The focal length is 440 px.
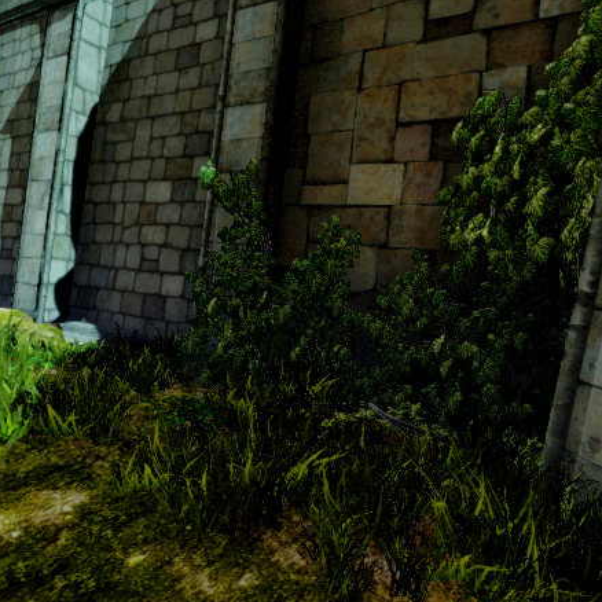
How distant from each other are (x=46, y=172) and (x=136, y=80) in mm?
1925

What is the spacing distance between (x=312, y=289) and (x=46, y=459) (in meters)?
2.54

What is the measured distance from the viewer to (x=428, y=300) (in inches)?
155

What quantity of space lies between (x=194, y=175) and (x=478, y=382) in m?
4.24

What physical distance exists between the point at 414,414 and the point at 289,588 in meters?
2.22

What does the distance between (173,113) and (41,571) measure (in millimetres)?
5646

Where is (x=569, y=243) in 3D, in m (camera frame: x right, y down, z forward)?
(2.04, -0.44, 3.36)

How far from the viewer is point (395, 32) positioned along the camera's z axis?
459cm

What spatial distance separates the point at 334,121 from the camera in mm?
4853

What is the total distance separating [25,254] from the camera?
655cm

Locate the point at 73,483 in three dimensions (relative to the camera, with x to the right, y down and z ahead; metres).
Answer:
(-1.24, 0.99, 2.43)

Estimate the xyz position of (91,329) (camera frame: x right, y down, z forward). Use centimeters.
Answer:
(-300, 39, 627)

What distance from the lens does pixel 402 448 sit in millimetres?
2794

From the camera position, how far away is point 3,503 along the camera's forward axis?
218cm

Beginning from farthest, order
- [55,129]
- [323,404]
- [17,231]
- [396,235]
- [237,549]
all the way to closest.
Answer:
[17,231] → [55,129] → [396,235] → [323,404] → [237,549]

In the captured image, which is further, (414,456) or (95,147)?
(95,147)

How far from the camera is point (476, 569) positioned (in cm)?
193

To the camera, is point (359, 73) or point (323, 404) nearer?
point (323, 404)

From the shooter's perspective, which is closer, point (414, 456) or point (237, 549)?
point (237, 549)

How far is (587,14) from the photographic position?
145 inches

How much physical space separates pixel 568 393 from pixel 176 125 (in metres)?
5.55

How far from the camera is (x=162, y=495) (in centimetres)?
230

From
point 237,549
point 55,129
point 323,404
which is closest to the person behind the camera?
point 237,549
